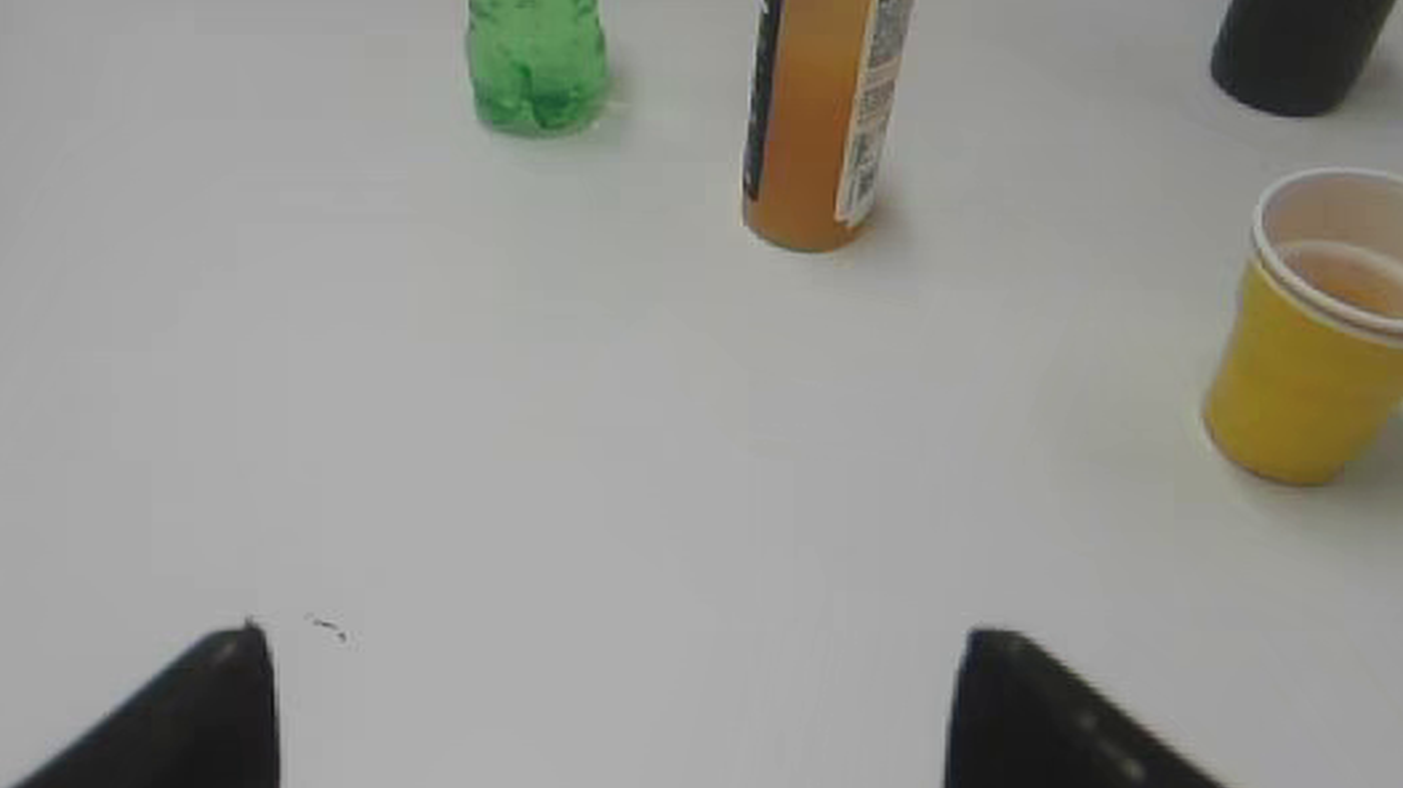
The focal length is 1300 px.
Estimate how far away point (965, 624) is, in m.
0.39
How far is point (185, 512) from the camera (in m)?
0.41
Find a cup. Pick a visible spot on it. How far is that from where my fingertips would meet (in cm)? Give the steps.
Where the fingertips would meet: at (610, 731), depth ~ 12.0 cm
Cup: at (1327, 352), depth ~ 37.8 cm
Forward = object depth - fingertip depth = 37.8 - 12.0 = 25.8 cm
Right of the fingertips ~ 21.0 cm
Down from the fingertips ~ -4.0 cm
Distance = sqrt(forward**2 + right**2 + down**2) = sqrt(25.8**2 + 21.0**2 + (-4.0)**2) = 33.5 cm
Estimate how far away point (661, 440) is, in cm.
43.9
